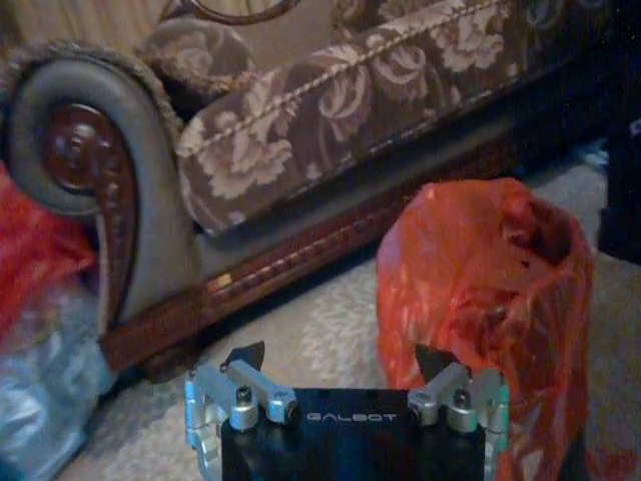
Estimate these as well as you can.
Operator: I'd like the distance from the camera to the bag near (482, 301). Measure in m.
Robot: 0.29 m
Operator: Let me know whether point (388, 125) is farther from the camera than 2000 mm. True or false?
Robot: false
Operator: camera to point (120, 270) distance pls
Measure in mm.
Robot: 752 mm
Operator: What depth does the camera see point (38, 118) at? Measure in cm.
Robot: 65 cm
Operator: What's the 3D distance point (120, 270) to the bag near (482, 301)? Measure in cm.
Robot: 77 cm
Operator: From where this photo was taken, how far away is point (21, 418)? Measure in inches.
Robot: 26 in
